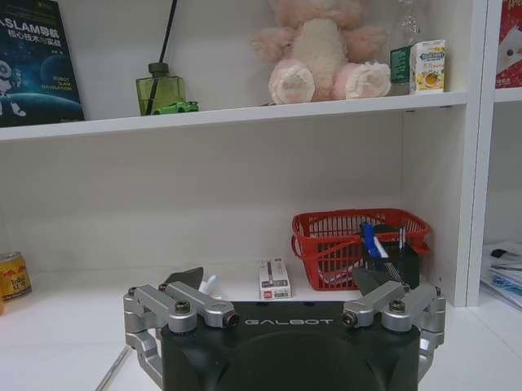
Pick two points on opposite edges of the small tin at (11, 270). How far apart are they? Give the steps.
Actual size ≈ 9.5 cm
Opposite edges: (7, 253), (18, 297)
Size in the image = √((18 - 7)² + (297 - 253)²) = 45 px
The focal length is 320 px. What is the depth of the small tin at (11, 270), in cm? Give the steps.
Depth = focal length × actual size / size in the image = 320 × 9.5 / 45 = 67.6 cm
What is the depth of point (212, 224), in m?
0.762
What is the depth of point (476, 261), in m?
0.510
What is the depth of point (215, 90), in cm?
69.7
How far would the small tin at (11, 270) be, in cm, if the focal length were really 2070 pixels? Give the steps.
Depth = focal length × actual size / size in the image = 2070 × 9.5 / 45 = 437.0 cm
